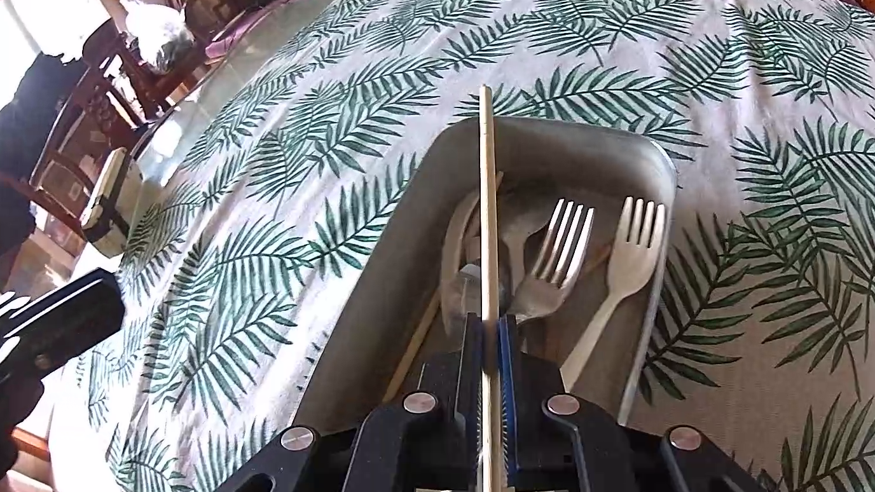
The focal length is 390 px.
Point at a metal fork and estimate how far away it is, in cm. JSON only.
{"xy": [543, 290], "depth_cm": 18.6}
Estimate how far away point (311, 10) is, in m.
0.572
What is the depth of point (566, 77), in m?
0.289
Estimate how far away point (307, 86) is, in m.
0.391
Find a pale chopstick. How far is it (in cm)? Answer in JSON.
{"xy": [486, 138], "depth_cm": 16.8}
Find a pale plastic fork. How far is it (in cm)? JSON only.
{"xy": [642, 224], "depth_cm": 18.6}
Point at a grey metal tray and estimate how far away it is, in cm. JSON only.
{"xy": [596, 167], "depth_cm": 19.5}
